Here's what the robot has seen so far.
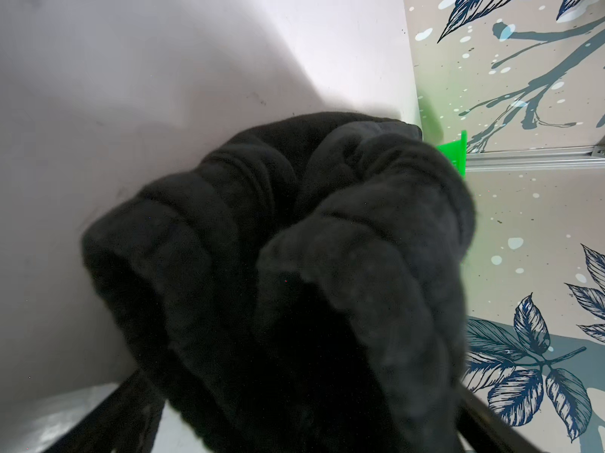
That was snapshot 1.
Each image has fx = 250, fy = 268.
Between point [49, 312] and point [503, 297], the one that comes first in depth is point [49, 312].
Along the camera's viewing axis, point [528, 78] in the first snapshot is 528 mm out.
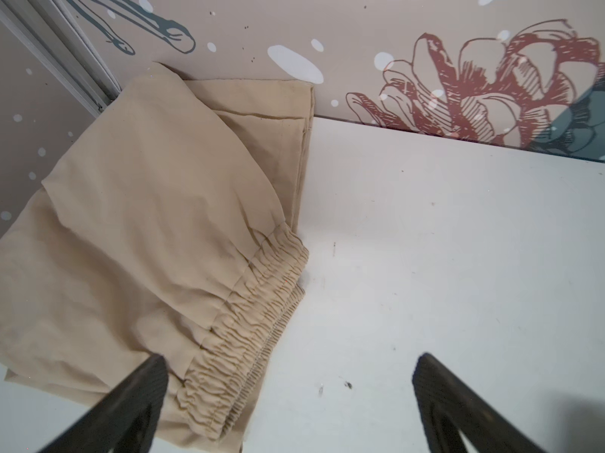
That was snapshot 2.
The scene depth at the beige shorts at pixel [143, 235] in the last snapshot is 212 mm.
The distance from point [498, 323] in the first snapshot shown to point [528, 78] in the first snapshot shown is 539 mm.
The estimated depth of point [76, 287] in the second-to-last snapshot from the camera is 70 mm.
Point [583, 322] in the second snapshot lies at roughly 245 mm from the camera.
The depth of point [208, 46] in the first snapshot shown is 99 mm.
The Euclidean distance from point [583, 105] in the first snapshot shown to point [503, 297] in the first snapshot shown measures 439 mm.
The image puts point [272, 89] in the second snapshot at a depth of 290 mm.
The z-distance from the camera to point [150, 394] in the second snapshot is 84 mm.
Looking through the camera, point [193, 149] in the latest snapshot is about 238 mm away.
